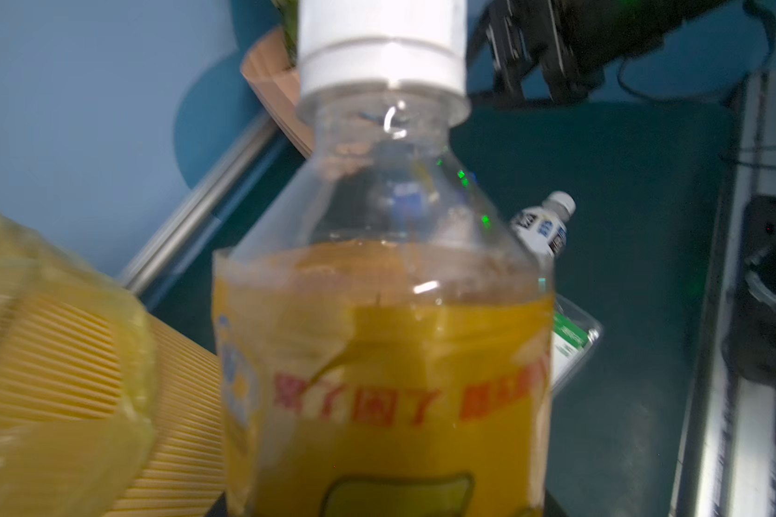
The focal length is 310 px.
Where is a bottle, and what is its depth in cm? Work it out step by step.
Pixel: (540, 228)
Endpoints: (537, 206), (565, 245)
Size in pixels = sqrt((565 - 537)**2 + (245 - 206)**2) = 48 px
Physical size ~ 5.5 cm
Depth = focal length * physical size / size in pixels = 310 * 5.5 / 48 = 35.5 cm
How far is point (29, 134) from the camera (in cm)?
38.7
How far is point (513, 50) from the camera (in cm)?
21.7
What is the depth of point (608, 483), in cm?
26.3
